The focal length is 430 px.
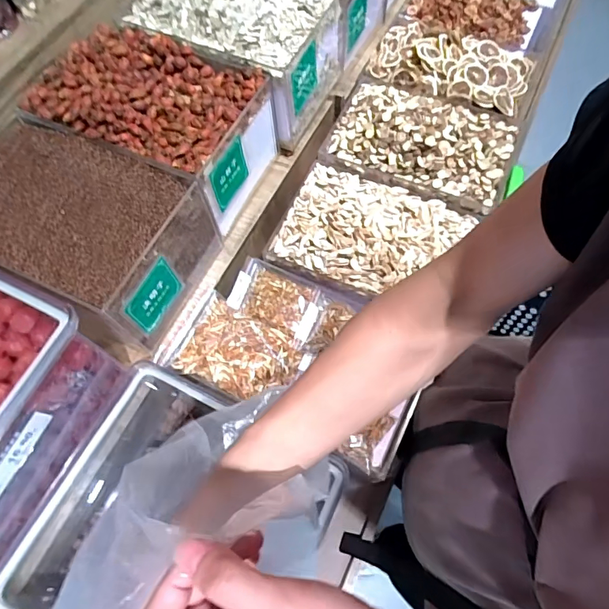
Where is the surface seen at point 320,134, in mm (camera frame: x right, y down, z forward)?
(30, -310, 790)

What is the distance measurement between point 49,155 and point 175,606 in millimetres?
545

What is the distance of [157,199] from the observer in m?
0.536

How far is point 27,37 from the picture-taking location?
629 millimetres

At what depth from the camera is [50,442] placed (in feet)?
1.578

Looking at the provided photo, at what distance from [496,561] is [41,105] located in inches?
29.15

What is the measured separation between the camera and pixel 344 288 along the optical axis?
64.2cm

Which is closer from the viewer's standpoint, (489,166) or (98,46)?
(98,46)

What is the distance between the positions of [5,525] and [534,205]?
583 millimetres

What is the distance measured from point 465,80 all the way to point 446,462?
0.667 metres

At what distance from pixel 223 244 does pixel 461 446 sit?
445 mm

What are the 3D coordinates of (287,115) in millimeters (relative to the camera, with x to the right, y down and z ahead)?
(-27, -297, 684)

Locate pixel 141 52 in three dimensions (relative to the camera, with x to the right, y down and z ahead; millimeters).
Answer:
(-236, -363, 626)

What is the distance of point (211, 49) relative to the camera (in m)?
0.633

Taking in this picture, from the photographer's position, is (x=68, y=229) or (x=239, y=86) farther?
(x=239, y=86)

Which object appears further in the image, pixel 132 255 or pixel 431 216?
pixel 431 216

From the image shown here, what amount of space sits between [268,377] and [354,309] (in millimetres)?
158

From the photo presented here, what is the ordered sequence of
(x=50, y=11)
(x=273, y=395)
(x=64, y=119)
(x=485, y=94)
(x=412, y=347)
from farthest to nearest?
(x=485, y=94), (x=50, y=11), (x=64, y=119), (x=273, y=395), (x=412, y=347)

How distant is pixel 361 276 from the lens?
0.635 meters

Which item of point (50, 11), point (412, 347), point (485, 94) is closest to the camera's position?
point (412, 347)

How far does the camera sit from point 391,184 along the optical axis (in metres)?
0.715

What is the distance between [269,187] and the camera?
73.2cm

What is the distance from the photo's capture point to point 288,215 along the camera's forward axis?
698 millimetres
